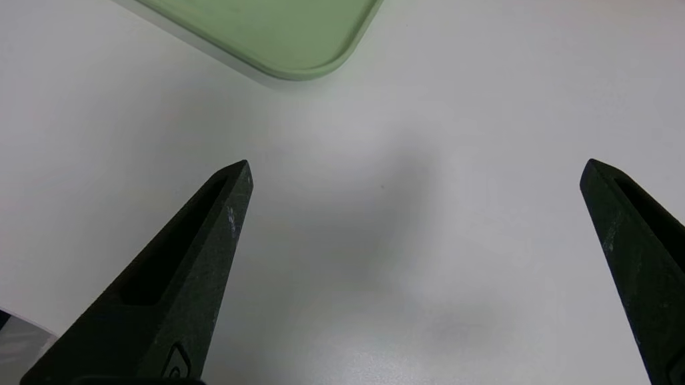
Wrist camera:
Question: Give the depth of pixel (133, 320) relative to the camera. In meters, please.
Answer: about 0.070 meters

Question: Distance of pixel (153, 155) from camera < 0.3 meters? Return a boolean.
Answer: true

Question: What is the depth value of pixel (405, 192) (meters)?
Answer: about 0.224 meters

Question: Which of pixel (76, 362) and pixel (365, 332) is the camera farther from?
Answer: pixel (365, 332)

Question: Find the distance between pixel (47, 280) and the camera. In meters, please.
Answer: about 0.187 meters

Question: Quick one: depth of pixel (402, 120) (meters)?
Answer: about 0.232 meters

